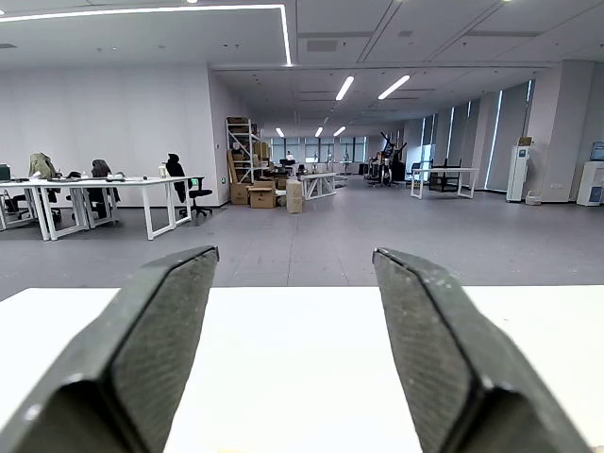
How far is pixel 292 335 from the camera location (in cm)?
34.8

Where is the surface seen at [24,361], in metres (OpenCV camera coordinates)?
(-0.301, 0.131, 0.305)

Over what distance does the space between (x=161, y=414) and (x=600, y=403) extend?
1.190 feet

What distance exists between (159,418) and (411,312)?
6.3 centimetres

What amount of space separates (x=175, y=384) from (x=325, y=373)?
24.5 centimetres

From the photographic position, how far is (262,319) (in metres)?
0.383

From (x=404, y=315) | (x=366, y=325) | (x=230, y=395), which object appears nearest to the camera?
(x=404, y=315)

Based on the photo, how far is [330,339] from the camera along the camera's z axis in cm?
34.1

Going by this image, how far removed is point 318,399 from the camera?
25.7cm

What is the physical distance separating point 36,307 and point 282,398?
1.330 ft

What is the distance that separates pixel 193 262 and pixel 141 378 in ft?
0.108

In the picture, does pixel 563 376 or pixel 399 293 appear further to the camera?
pixel 563 376

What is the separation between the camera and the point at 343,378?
280mm

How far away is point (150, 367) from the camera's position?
60 mm

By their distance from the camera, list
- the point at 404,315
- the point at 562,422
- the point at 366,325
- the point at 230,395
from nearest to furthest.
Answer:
1. the point at 562,422
2. the point at 404,315
3. the point at 230,395
4. the point at 366,325

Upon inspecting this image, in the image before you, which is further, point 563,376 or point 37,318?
point 37,318

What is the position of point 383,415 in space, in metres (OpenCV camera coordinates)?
(0.069, 0.147, 0.240)

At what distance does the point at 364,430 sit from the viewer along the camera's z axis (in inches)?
8.97

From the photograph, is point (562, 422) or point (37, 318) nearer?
point (562, 422)

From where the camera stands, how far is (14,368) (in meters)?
0.294

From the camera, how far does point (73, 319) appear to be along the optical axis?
1.272 feet

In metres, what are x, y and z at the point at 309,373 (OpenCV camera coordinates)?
(0.007, 0.133, 0.288)
